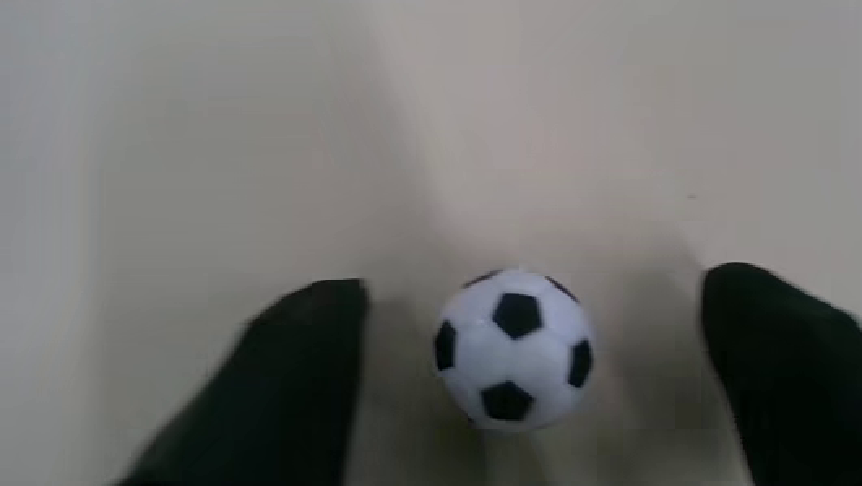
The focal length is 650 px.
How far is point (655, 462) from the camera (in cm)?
9.5
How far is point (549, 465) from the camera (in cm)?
9.4
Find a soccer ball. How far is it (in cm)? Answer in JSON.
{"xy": [513, 347], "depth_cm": 8.1}
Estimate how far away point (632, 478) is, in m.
0.094
